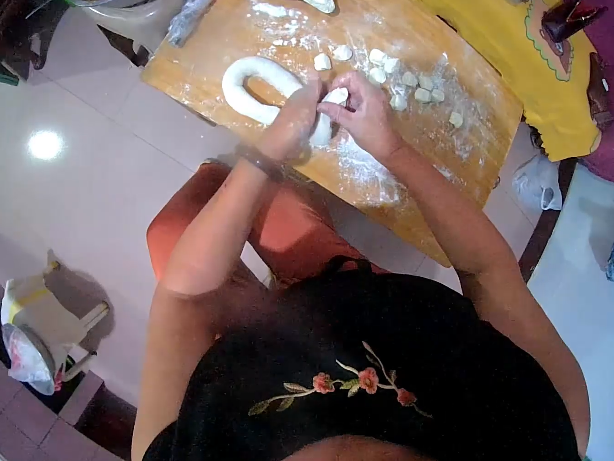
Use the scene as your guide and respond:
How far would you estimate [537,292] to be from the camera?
942 millimetres

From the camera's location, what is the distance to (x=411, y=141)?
462 mm

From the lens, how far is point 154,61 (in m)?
0.374

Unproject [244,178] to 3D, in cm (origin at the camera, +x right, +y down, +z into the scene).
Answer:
(-7.3, -6.1, 32.1)

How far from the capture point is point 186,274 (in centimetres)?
30.0

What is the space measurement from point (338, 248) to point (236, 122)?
0.869 feet

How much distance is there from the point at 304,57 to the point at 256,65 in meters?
0.087

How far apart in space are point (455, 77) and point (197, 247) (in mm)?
551

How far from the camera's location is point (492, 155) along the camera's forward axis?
1.625ft

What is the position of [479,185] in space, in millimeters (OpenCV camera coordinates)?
(359, -90, 503)

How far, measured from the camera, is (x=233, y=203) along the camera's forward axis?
320 millimetres

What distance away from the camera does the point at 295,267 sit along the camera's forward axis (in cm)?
43.4

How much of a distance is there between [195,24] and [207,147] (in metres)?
0.497

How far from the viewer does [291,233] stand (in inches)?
16.67

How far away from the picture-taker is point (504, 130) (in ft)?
1.616

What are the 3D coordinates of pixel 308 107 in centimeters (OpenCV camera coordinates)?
(0.2, -14.7, 31.8)
